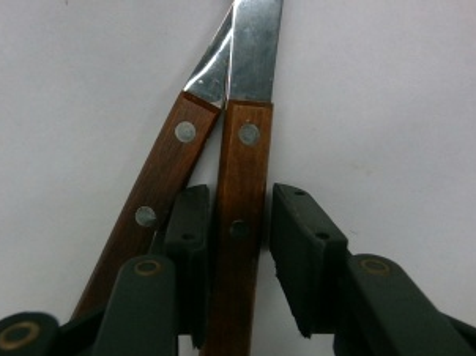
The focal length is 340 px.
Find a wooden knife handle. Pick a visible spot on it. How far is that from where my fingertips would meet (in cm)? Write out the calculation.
Where the fingertips would meet: at (241, 212), depth ~ 11.4 cm
Wooden knife handle: at (174, 155), depth ~ 9.8 cm
Ahead = object depth - fingertip depth = 9.8 - 11.4 = -1.6 cm
Right of the fingertips ~ -2.1 cm
Down from the fingertips ~ -1.7 cm
Distance = sqrt(ahead**2 + right**2 + down**2) = sqrt((-1.6)**2 + (-2.1)**2 + (-1.7)**2) = 3.1 cm
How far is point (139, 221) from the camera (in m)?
0.100
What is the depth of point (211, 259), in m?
0.090
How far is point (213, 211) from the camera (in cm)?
9.4
